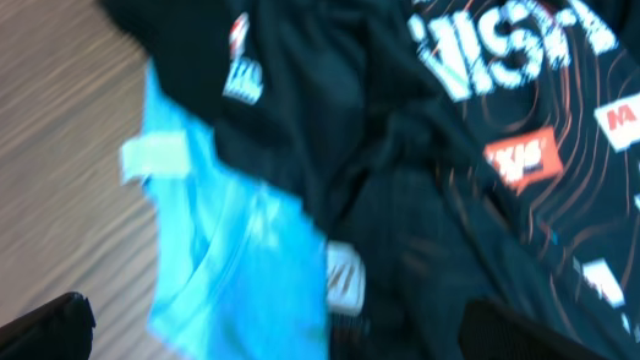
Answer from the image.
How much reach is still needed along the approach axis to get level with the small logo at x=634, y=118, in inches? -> 5.9 in
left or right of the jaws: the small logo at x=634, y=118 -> Right
